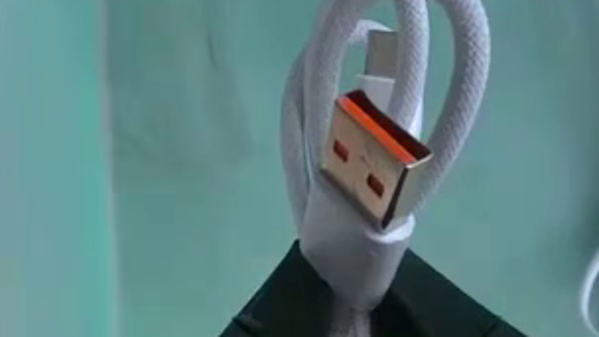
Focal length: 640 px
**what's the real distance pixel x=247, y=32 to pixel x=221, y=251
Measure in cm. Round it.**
6cm

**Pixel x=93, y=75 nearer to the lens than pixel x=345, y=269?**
No

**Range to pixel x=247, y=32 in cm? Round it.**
18cm

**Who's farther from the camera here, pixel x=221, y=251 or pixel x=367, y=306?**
Pixel x=221, y=251

